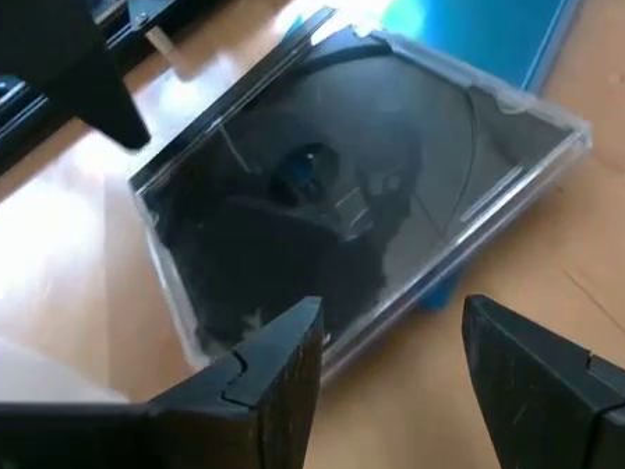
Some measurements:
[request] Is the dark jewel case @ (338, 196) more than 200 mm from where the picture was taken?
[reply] No
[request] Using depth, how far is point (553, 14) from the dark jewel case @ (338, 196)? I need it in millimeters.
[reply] Roughly 101 mm
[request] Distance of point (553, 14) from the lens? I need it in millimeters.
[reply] Roughly 157 mm
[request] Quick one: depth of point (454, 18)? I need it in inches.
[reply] Roughly 7.3 in
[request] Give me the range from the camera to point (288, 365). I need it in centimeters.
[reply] Roughly 7.3 cm
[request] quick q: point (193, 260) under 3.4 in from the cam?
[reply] No
